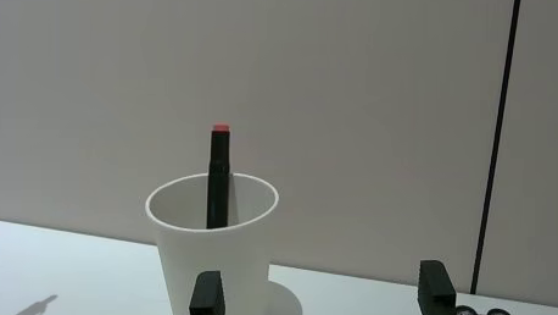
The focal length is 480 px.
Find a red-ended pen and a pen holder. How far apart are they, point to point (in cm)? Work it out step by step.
Red-ended pen: pixel (219, 137), depth ≈ 35.5 cm
Pen holder: pixel (235, 248), depth ≈ 29.6 cm
Offset across the image ≈ 7.2 cm
Depth offset = 35.5 − 29.6 = 5.9 cm
Total distance = √(offset across the image² + depth offset²) = √(7.2² + 5.9²) = 9.3 cm
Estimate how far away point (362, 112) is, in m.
0.377
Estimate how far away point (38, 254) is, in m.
0.453
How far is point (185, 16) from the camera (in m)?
0.388
